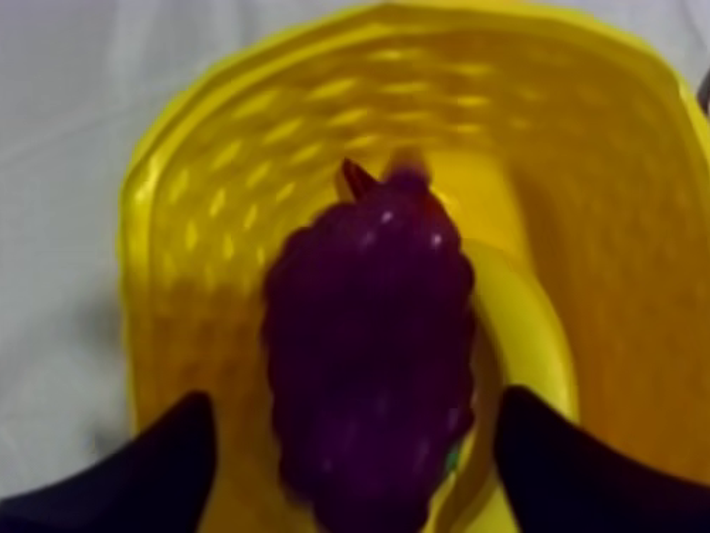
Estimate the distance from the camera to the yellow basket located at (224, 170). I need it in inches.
It's roughly 9 inches from the lens.
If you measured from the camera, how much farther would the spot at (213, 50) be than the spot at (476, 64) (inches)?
Around 4 inches deeper.
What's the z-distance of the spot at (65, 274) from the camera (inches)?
It's roughly 12 inches from the lens.
